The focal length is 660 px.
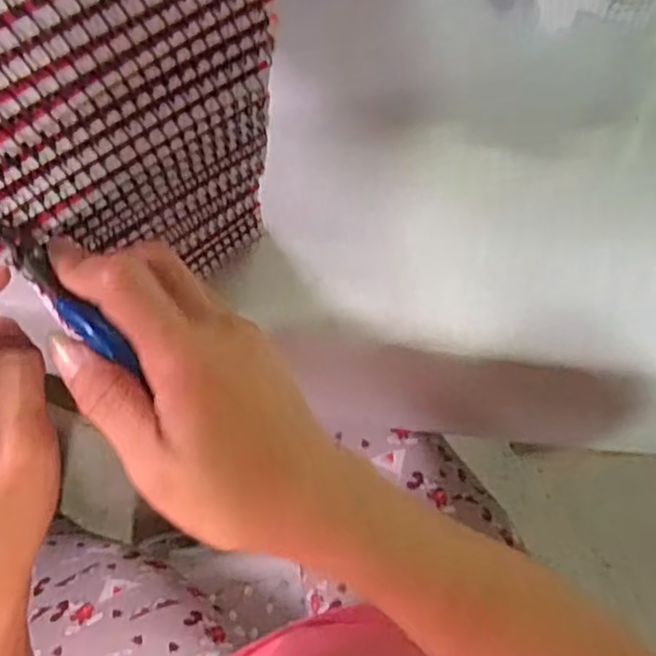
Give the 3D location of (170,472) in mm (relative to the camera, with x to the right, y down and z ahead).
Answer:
(-52, 46, 219)

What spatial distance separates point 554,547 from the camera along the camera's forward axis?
48.36 inches

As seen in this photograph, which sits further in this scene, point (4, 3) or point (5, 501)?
point (5, 501)

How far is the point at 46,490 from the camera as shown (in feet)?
0.77

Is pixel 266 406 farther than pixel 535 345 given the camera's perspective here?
No

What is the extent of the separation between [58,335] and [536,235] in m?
0.32

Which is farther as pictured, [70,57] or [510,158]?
[510,158]

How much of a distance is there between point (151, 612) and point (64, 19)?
43.3 centimetres

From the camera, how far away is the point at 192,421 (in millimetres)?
219

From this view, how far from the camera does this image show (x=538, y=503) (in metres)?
1.24

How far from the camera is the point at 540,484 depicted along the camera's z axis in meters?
1.24

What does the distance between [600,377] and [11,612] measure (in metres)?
0.34

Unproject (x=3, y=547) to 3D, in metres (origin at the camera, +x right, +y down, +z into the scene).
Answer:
(-0.114, 0.076, 0.233)

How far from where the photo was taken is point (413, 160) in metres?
0.45

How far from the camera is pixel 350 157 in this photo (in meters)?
0.45

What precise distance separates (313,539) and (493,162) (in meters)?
0.31

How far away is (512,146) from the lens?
1.534 ft

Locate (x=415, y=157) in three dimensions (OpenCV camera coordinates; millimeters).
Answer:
(59, -119, 453)

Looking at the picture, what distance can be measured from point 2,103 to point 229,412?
0.12 metres

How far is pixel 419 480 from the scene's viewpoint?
51.5cm

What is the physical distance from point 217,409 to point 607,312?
0.30m

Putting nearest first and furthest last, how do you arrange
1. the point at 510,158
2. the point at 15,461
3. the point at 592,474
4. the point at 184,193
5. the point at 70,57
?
the point at 70,57 < the point at 15,461 < the point at 184,193 < the point at 510,158 < the point at 592,474

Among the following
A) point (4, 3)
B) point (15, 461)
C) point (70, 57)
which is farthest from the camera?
point (15, 461)
